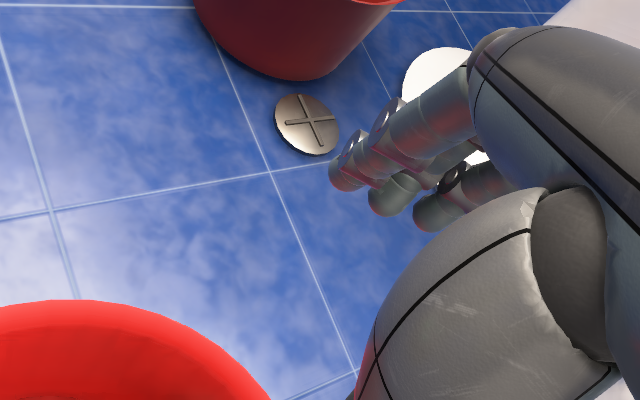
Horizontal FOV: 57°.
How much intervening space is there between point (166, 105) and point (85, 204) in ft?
0.674

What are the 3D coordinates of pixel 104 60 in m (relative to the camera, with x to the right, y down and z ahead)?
(-0.314, -0.203, 0.864)

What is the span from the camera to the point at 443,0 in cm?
138.1

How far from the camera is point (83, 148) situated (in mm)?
787

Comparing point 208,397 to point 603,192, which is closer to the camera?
point 603,192

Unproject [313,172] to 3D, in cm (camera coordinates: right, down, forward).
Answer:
(-1.0, -4.4, 95.8)

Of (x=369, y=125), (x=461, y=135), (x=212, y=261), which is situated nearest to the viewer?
(x=461, y=135)

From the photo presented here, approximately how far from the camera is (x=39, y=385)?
23.04 inches

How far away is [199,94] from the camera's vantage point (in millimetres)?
919

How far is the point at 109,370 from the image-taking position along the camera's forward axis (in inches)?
21.90

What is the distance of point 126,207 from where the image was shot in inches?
30.63

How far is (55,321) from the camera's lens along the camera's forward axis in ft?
1.474

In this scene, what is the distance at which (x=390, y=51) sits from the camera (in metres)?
1.198

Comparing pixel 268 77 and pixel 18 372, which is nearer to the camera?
pixel 18 372

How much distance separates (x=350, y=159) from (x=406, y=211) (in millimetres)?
816

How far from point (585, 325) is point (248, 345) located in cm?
72.4

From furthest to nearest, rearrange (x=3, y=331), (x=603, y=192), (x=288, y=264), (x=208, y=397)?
(x=288, y=264)
(x=208, y=397)
(x=3, y=331)
(x=603, y=192)

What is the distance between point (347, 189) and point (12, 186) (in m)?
0.618

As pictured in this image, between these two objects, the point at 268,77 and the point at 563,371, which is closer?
the point at 563,371

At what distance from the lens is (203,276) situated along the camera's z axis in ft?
2.579

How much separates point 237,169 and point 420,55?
526 mm

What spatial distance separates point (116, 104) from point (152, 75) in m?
0.082

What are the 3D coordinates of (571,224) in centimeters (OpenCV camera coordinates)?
(3.5, 0.3, 8.4)
